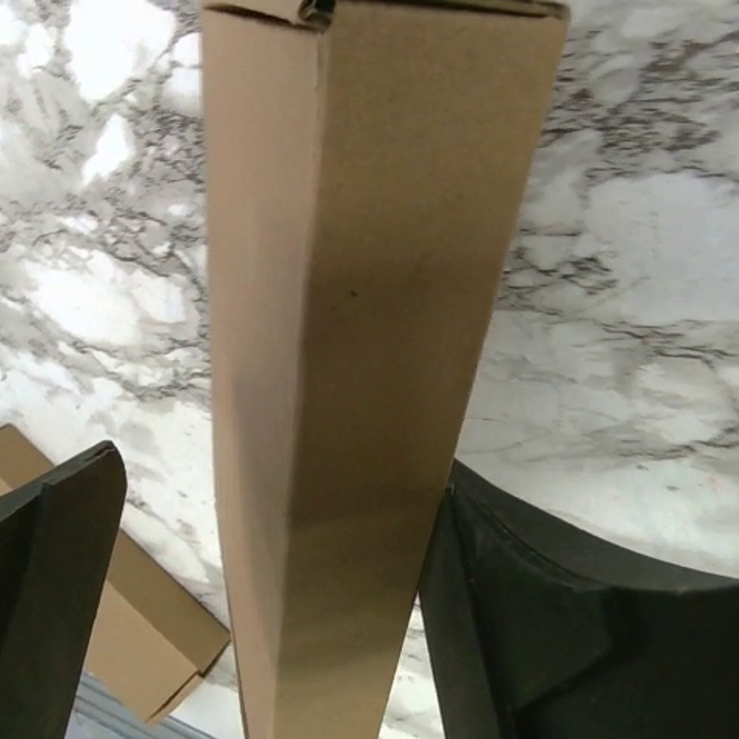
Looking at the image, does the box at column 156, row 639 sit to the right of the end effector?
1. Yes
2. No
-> 2.
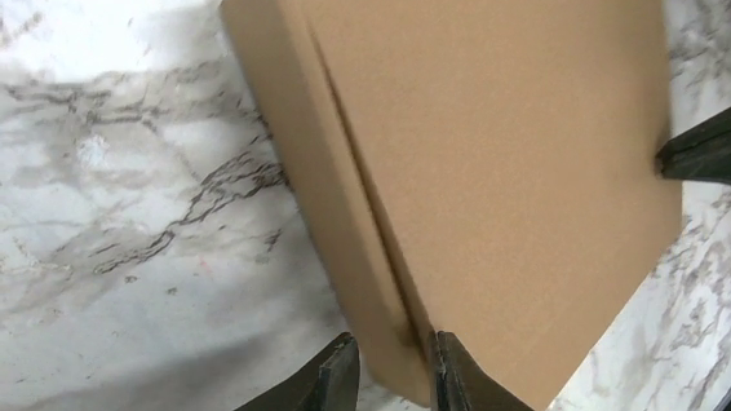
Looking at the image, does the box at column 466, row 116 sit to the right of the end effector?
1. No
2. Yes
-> 2.
